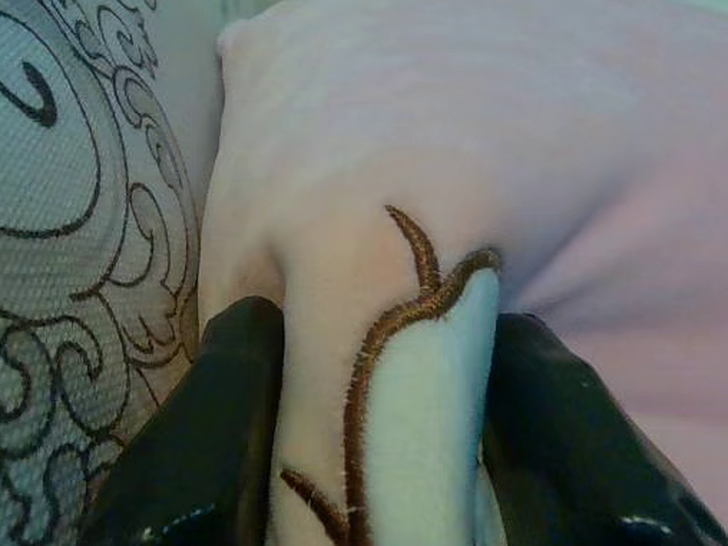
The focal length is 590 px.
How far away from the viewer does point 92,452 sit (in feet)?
0.28

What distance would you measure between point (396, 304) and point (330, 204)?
0.073 ft

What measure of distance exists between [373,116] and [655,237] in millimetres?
56

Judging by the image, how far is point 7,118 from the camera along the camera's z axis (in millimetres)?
91

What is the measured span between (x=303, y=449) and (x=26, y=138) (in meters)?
0.07

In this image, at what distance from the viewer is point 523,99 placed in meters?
0.11

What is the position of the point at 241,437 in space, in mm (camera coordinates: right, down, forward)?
(-13, 18, 63)

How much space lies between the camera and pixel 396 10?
0.16m

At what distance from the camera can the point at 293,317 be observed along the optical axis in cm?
8.0

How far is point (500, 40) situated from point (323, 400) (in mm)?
94

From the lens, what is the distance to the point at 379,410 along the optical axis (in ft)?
0.22

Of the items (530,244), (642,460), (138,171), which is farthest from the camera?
(138,171)

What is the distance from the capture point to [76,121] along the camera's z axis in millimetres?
108

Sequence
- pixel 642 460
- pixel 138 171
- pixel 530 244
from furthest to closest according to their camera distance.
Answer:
pixel 138 171 → pixel 530 244 → pixel 642 460

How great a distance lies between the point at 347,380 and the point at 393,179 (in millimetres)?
31

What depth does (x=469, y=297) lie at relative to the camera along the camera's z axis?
0.07m

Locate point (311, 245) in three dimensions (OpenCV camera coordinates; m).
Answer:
(-0.008, -0.004, 0.083)

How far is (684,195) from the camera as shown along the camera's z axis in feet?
0.37

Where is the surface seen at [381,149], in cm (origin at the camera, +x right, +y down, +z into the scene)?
(0.3, -1.9, 9.2)

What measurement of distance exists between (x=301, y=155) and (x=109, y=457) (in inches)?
2.41

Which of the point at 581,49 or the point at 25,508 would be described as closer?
the point at 25,508

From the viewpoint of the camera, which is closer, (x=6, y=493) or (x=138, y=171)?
(x=6, y=493)

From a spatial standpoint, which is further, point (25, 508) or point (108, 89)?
point (108, 89)
